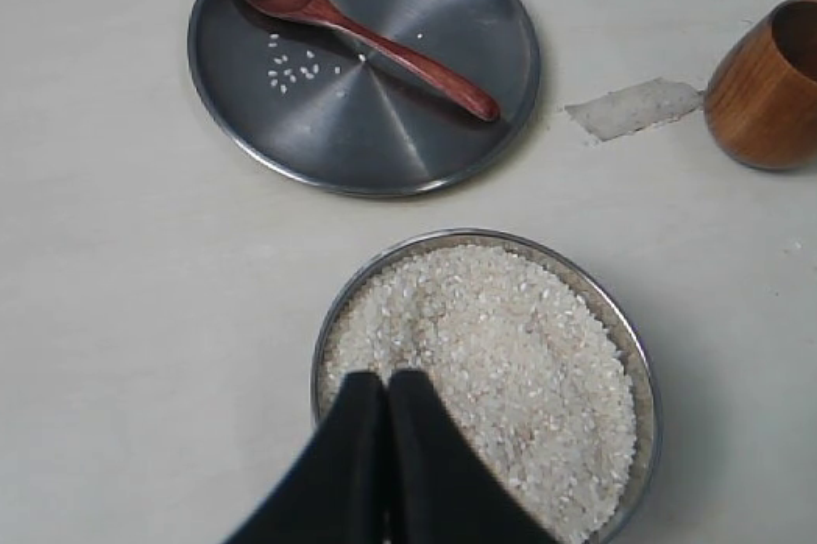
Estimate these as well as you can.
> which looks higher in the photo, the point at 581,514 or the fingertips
The fingertips.
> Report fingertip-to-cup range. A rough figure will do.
14 in.
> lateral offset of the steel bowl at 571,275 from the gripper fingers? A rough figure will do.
3 in to the right.
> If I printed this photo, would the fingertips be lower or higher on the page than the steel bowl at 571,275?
Lower.
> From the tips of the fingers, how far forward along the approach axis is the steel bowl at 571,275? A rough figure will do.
8 in.
